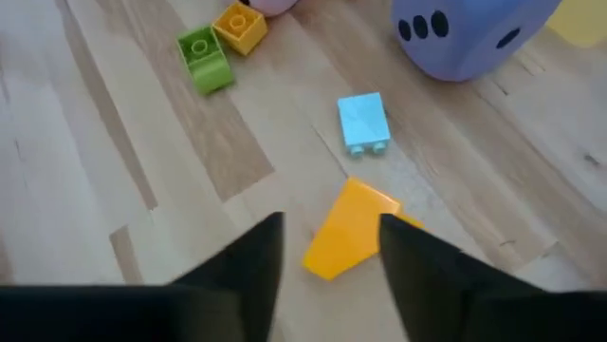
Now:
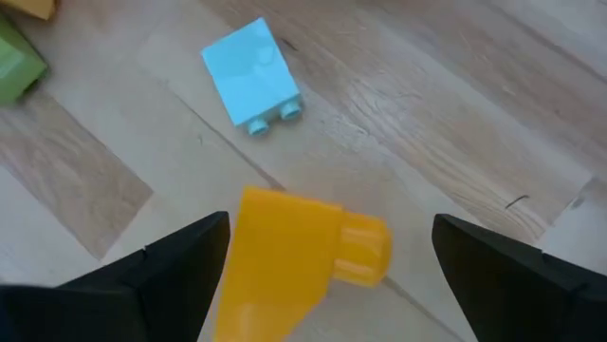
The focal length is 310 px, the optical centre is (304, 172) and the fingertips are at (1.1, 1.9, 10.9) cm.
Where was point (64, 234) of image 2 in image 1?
[205, 179]
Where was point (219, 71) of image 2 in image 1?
[345, 113]
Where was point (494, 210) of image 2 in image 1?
[492, 244]
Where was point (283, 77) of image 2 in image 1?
[382, 127]
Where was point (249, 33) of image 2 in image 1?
[369, 98]
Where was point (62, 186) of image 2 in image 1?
[215, 149]
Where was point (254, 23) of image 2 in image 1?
[373, 94]
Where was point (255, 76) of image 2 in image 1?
[366, 122]
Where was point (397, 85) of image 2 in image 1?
[448, 155]
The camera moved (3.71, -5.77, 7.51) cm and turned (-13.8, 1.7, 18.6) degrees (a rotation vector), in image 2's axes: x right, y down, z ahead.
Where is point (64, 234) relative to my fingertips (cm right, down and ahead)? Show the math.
Match in image 1: (205, 179)
Lens distortion: small
Corrected for the turn = (205, 179) rotated by (13.8, -1.7, -18.6) degrees = (189, 138)
Parallax in x = 189 - 64 = 125 px
Pixels from centre = 189 - 304 = -115 px
Depth = (focal length * move right - pixels from centre * move ahead) / parallax = (310 * 3.71 - (-115) * 7.51) / 125 = (1150.1 - (-863.65)) / 125 = 2013.75 / 125 = 16.1 cm
Right of the camera = (x - centre x) * depth / focal length = (64 - 304) * 16.1 / 310 = -12.5 cm
Down from the camera = (y - centre y) * depth / focal length = (234 - 172) * 16.1 / 310 = 3.2 cm
Offset = (right, down, depth) - fingertips = (-12.5, 3.2, 16.1) - (1.1, 1.9, 10.9) = (-13.6, 1.3, 5.2) cm
Would the fingertips close on that exact spot? no
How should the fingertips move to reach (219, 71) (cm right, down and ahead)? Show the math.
Match in image 1: (345, 113)
Lens distortion: small
Corrected for the turn = (345, 113) rotated by (13.8, -1.7, -18.6) degrees = (303, 22)
Parallax in x = 303 - 219 = 84 px
Pixels from centre = 303 - 304 = -1 px
Depth = (focal length * move right - pixels from centre * move ahead) / parallax = (310 * 3.71 - (-1) * 7.51) / 84 = (1150.1 - (-7.51)) / 84 = 1157.61 / 84 = 13.8 cm
Right of the camera = (x - centre x) * depth / focal length = (219 - 304) * 13.8 / 310 = -3.8 cm
Down from the camera = (y - centre y) * depth / focal length = (71 - 172) * 13.8 / 310 = -4.5 cm
Offset = (right, down, depth) - fingertips = (-3.8, -4.5, 13.8) - (1.1, 1.9, 10.9) = (-4.9, -6.4, 2.9) cm
Would the fingertips close on that exact spot? no
